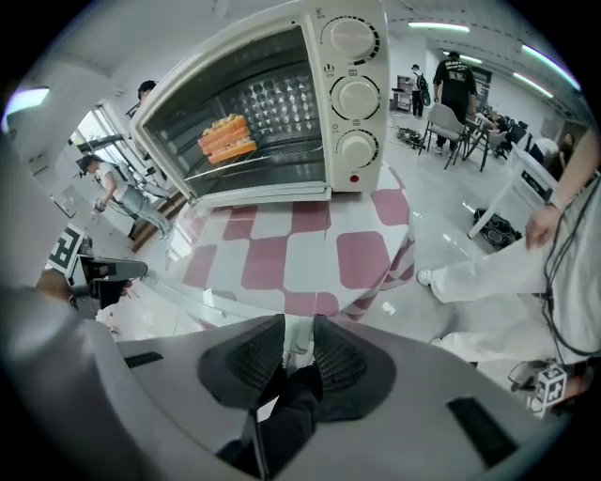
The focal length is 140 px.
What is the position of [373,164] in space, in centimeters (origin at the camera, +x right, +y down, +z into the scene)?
(9.9, -10.9, 16.7)

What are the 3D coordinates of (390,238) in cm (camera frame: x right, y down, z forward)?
(13.1, -0.9, 18.8)

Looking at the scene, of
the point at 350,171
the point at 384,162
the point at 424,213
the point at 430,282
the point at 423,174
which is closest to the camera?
the point at 350,171

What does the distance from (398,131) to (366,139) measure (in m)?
3.238

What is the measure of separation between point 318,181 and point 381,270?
165mm

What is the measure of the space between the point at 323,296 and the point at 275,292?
6.3cm

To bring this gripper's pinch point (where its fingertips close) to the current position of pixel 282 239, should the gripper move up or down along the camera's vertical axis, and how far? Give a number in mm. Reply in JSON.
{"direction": "up", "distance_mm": 61}

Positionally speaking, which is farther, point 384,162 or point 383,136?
point 384,162

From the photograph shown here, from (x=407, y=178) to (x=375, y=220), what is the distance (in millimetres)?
1732

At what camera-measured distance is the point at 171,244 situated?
11.23 inches

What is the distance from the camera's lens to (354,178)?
0.190 metres

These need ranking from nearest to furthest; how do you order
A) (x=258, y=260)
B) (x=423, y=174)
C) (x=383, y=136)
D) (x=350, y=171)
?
(x=383, y=136), (x=350, y=171), (x=258, y=260), (x=423, y=174)

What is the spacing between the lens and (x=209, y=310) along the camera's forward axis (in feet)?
0.566

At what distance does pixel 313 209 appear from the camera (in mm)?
241

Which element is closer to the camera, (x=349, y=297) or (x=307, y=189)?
(x=349, y=297)

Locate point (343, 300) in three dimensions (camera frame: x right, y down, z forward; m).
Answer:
(0.051, 0.068, 0.162)

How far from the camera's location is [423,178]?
1.258m

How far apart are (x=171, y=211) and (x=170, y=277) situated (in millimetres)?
2569

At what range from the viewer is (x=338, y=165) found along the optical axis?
178 mm

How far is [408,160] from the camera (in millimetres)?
1505

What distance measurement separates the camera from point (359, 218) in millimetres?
214

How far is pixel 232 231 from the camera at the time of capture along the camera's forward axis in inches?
10.02

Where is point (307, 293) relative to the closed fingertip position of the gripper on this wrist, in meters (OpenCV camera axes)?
(0.015, 0.009, 0.066)

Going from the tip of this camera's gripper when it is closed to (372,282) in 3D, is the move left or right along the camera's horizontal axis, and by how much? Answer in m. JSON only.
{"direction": "right", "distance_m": 0.097}

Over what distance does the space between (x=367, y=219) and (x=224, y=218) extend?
28.0 cm

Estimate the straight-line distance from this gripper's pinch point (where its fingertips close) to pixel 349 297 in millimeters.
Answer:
87
